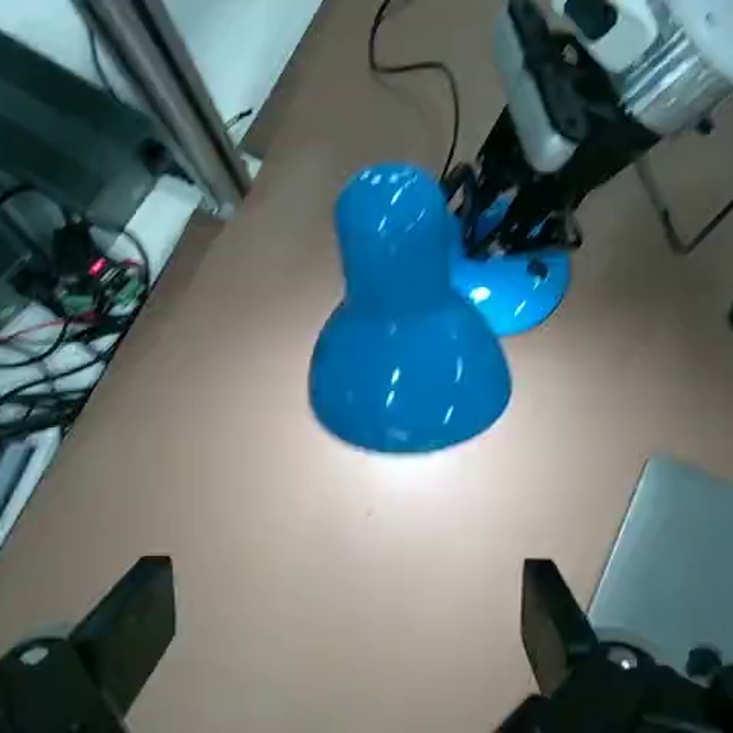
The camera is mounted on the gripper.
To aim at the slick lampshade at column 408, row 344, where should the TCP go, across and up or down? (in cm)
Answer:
right by 1.8 cm; up by 4.8 cm
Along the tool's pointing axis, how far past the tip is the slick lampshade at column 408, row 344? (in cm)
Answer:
13.9 cm
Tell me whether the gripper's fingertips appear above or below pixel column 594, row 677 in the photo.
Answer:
above
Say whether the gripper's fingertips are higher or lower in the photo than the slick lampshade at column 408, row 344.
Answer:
lower
